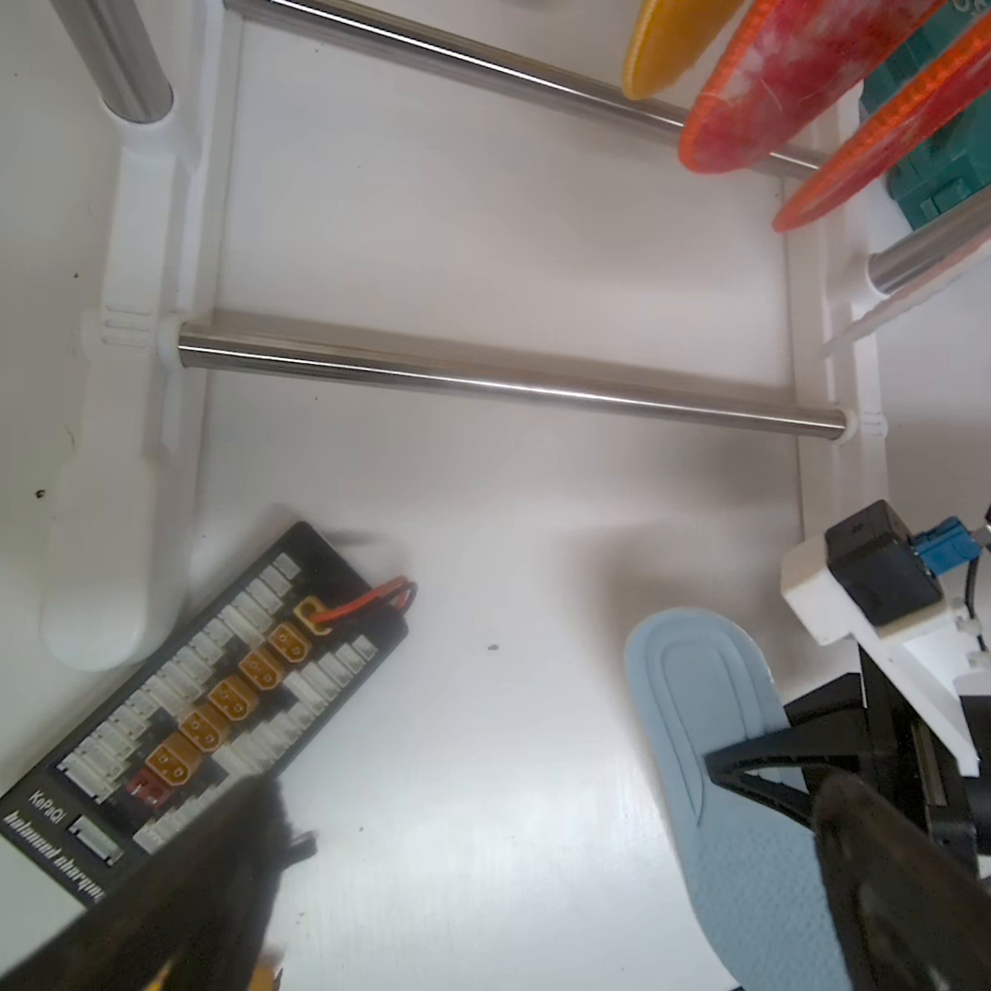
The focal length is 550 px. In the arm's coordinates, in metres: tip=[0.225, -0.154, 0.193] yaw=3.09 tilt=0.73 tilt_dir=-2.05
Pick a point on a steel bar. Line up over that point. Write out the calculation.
Steel bar: at (209, 348)
Going straight down, the gripper lands at: (419, 679)
Gap right in the image ≈ -0.093 m
Gap up in the image ≈ 0.128 m
Image right, in the arm's axes = (cos(yaw), sin(yaw)) = (cos(3.09), sin(3.09)) = (-0.999, 0.052)
Image up, in the arm's axes = (-sin(yaw), cos(yaw)) = (-0.052, -0.999)
Move = gap right × image right + gap up × image up = -0.093 × (-0.999, 0.052) + 0.128 × (-0.052, -0.999) = (0.086, -0.133) m
Target = tip + move = (0.225, -0.154) + (0.086, -0.133) = (0.311, -0.287) m
Length of the move = √(0.086² + (-0.133)²) = 0.158 m
Lined up already (within 0.02 m)? 0.158 ≥ 0.02, so no
